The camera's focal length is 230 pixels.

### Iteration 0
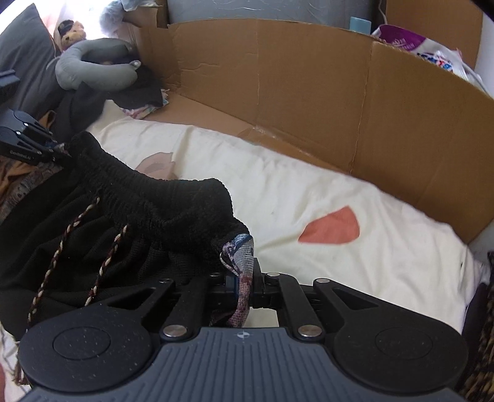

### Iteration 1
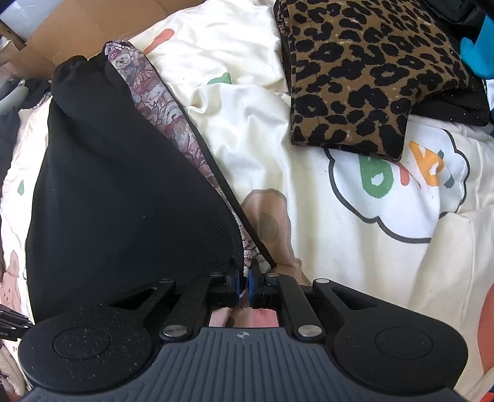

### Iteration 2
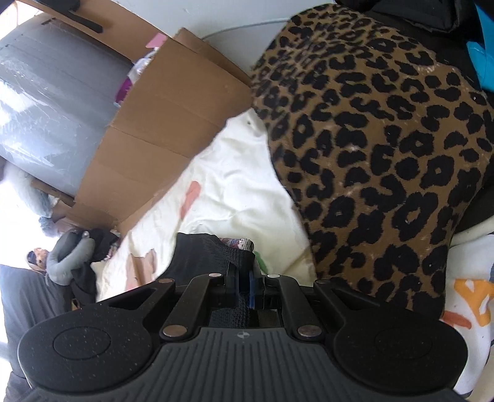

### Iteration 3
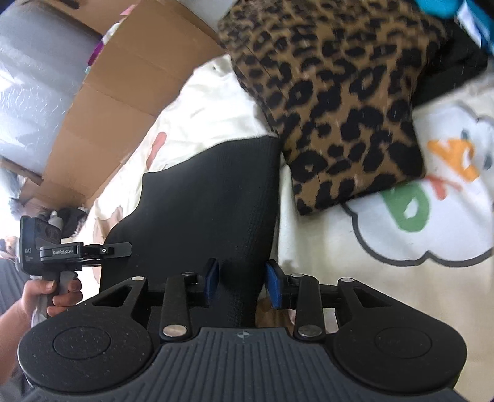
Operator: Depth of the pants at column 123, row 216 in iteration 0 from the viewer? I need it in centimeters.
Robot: Close to 16.9 centimeters.
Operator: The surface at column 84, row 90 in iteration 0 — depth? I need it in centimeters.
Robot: About 41.1 centimeters from the camera.
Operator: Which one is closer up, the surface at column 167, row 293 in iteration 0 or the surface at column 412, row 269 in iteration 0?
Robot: The surface at column 167, row 293 in iteration 0 is in front.
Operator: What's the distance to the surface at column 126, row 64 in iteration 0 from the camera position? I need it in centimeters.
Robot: Somewhere near 51.6 centimeters.
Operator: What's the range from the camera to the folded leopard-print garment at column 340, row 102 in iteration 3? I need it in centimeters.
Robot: It's about 14.6 centimeters away.
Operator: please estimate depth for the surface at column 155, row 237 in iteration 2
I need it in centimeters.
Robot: I'd say 48.0 centimeters.
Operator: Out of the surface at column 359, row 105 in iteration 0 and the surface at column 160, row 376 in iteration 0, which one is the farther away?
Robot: The farther one is the surface at column 359, row 105 in iteration 0.
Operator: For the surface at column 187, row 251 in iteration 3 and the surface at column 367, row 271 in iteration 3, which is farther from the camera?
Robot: The surface at column 187, row 251 in iteration 3 is further away.
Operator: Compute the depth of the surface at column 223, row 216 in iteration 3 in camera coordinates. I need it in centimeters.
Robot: 16.7 centimeters.
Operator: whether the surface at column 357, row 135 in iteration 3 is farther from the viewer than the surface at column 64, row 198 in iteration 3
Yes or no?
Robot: No
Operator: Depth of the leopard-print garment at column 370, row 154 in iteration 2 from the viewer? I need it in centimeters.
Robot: Roughly 14.3 centimeters.
